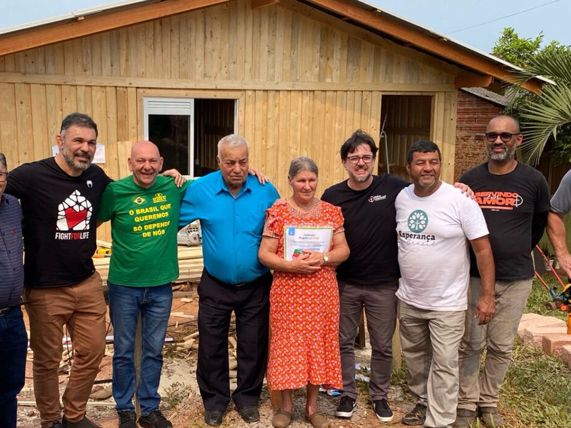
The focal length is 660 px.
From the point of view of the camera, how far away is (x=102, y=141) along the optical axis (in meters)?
7.68

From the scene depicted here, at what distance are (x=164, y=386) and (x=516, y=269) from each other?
9.49 ft

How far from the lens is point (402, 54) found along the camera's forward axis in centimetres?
926

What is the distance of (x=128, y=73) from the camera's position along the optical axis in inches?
307

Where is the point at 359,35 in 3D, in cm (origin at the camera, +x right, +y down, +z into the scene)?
(98, -239, 900)

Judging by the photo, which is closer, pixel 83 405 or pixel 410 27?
pixel 83 405

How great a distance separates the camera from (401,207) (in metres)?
4.33

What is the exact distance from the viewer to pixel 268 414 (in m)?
4.75

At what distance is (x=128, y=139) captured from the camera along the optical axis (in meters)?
7.86

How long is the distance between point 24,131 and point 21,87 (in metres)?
0.49

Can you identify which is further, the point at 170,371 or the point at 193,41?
the point at 193,41

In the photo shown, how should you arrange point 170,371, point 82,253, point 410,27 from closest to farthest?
1. point 82,253
2. point 170,371
3. point 410,27

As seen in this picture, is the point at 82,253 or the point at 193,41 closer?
the point at 82,253

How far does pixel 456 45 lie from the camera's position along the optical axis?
8.84 metres

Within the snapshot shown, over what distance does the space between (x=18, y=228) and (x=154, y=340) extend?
4.15 ft

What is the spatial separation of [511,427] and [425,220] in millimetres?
1586

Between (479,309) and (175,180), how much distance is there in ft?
6.97

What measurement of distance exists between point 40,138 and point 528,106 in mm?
6341

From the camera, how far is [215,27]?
8.29 meters

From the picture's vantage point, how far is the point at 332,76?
897cm

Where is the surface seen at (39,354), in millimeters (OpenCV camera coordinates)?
(-1530, 873, 3942)

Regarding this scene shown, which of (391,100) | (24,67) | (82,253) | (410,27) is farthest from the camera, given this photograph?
(391,100)

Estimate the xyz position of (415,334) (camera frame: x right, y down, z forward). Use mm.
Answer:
(858, 806, 4442)
